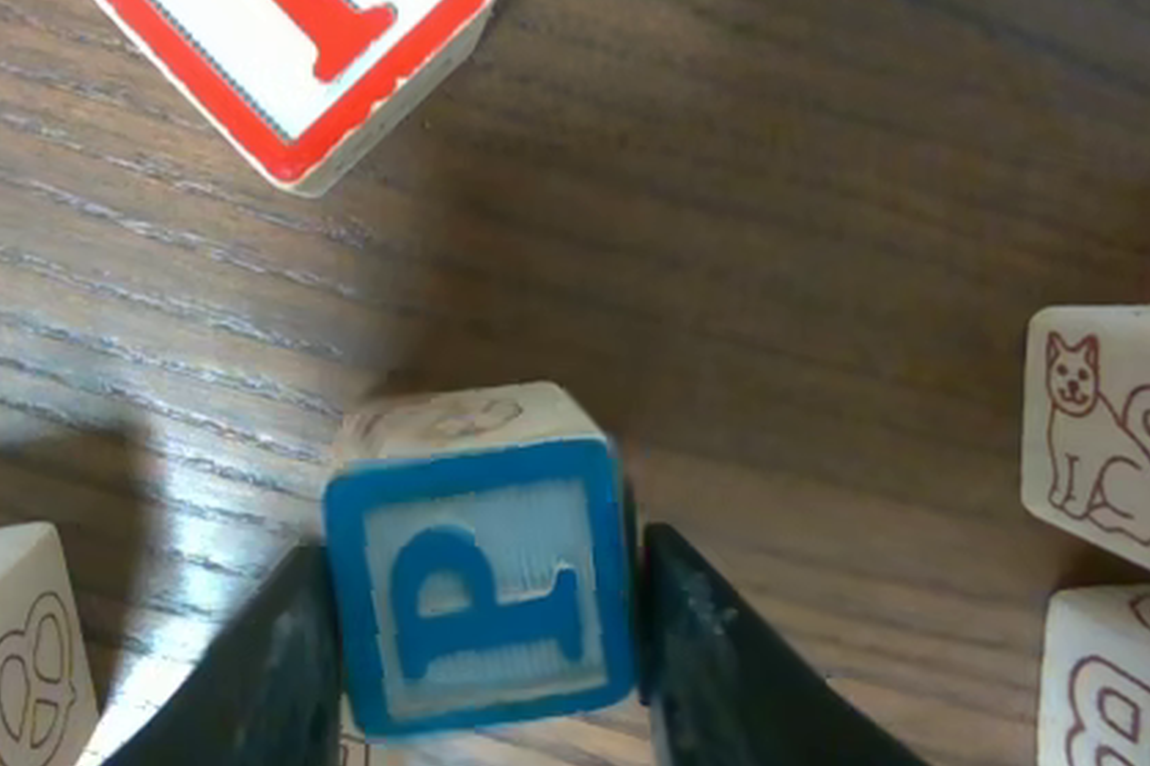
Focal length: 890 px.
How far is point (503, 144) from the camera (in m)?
0.117
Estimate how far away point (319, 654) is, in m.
0.084
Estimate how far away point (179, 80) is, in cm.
8.4
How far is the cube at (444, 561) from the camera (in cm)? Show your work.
Real size: about 2.9 cm
Opposite edges: (334, 575), (628, 538)
Size in the image = sqrt((628 - 334)^2 + (575 - 538)^2) = 296 px
Depth = focal length * real size / size in the image = 890 * 2.9 / 296 = 8.7 cm
